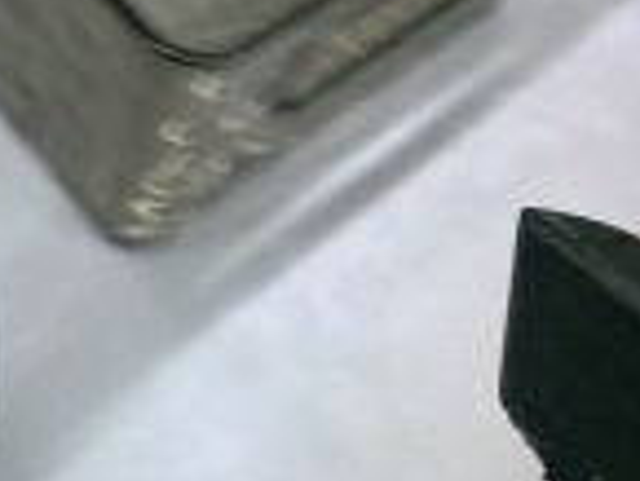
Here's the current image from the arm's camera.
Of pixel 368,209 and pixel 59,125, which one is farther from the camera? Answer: pixel 368,209
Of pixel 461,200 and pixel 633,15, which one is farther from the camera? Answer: pixel 633,15
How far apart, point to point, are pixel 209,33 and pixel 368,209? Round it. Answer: 7 centimetres
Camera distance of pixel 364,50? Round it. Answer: 23 centimetres
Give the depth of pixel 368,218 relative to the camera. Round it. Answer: 25 centimetres
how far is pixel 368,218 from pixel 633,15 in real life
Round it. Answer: 12 centimetres
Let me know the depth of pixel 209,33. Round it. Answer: 26 centimetres
